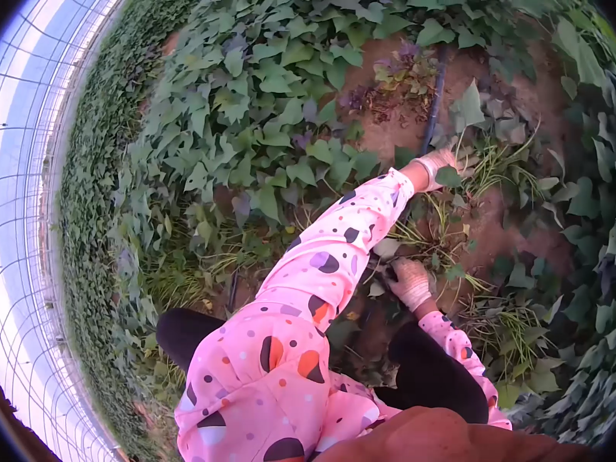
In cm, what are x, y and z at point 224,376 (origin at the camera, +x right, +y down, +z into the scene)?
(-5.8, 10.1, 13.5)

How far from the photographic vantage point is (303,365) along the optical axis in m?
0.17

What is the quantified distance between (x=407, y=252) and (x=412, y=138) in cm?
31.4

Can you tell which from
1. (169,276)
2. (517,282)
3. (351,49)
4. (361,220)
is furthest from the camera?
(169,276)

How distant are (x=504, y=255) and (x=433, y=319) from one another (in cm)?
30.2

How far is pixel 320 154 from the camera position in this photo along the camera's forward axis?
50.0 centimetres

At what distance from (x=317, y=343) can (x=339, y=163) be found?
0.38 m

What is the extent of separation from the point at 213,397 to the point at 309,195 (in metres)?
0.55

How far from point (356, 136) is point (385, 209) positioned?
0.34 meters

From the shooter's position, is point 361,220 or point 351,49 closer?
point 361,220

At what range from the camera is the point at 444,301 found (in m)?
0.55

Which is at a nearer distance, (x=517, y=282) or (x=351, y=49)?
(x=517, y=282)

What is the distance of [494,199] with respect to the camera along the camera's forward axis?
1.627 feet

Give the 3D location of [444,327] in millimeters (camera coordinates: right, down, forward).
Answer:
(291, 208, 414)

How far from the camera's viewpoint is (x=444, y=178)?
0.41 meters

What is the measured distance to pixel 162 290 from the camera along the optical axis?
0.74 metres

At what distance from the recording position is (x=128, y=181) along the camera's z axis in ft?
2.62

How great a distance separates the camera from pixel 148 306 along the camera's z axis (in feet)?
2.17

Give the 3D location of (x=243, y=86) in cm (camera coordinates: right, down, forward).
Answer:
(-16.5, -36.3, 50.2)

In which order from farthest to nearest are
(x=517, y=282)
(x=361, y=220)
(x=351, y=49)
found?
(x=351, y=49)
(x=517, y=282)
(x=361, y=220)

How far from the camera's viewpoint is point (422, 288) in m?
0.51

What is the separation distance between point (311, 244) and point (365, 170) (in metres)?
0.25
